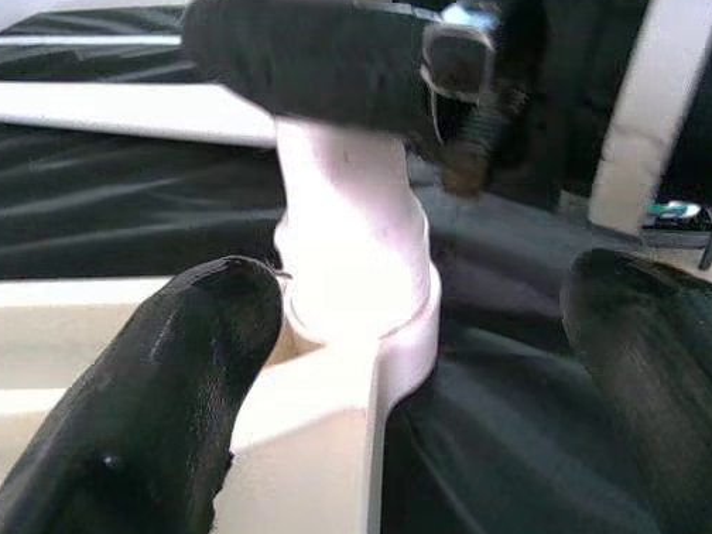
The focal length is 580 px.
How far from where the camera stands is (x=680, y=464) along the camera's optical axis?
2.57 inches

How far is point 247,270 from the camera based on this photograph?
9.7 centimetres

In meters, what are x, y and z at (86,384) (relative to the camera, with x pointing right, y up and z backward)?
(-0.030, -0.013, -0.066)

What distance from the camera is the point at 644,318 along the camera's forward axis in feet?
0.238

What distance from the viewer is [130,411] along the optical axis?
0.062 metres

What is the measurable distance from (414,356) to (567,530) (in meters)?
0.084

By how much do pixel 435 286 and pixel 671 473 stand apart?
182 millimetres

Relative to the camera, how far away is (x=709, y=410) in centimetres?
6.1

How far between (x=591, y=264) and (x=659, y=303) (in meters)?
0.017

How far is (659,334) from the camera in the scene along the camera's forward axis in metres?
0.070

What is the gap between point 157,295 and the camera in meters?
0.085

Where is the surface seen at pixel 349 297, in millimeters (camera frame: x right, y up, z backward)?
(-2, -12, -230)

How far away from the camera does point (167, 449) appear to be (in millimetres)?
62

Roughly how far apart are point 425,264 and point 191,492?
0.180 m

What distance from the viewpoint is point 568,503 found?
0.207 meters

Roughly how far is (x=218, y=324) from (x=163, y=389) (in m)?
0.015

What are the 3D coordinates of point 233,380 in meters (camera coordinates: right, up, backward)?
(-0.017, -0.016, -0.081)
